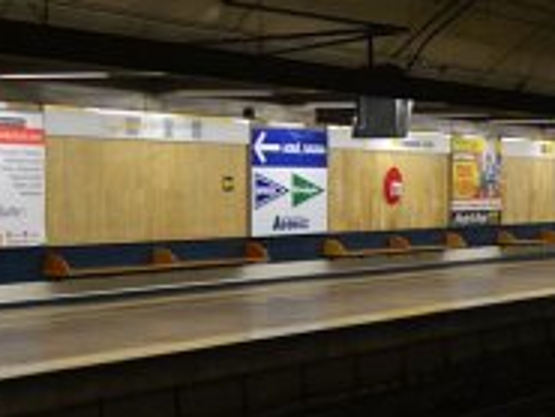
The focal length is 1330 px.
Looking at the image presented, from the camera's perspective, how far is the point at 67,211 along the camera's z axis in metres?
15.9

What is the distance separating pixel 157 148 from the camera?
17.1 meters

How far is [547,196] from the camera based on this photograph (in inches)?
1018

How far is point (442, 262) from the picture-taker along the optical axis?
870 inches

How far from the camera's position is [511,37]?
2148 centimetres

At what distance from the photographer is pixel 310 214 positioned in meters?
19.6

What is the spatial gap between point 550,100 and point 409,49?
20.3ft

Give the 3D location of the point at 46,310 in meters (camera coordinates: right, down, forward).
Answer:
(-2.44, 1.12, 15.14)

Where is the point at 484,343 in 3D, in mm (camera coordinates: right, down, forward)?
(2254, 1476, 14485)

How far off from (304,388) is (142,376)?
6.88ft

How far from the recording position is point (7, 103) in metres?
14.9

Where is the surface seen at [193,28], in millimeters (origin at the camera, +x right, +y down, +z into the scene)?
(-971, -2189, 16996)

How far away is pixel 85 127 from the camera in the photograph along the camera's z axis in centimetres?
1601

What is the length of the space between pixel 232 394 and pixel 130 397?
1.20 m

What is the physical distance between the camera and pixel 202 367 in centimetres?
1070
